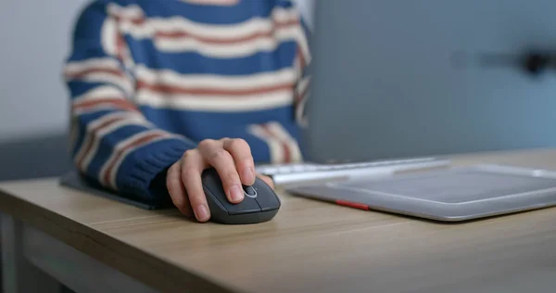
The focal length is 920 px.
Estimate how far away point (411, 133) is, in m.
1.738
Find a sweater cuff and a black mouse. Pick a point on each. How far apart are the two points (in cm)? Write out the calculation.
Sweater cuff: at (153, 171), depth ≈ 119.5 cm
Black mouse: at (244, 210), depth ≈ 108.8 cm
Offset across the image ≈ 13.0 cm
Depth offset = 119.5 - 108.8 = 10.7 cm
Total distance = √(offset across the image² + depth offset²) = √(13.0² + 10.7²) = 16.8 cm
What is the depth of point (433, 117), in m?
1.784
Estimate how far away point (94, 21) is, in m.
1.670
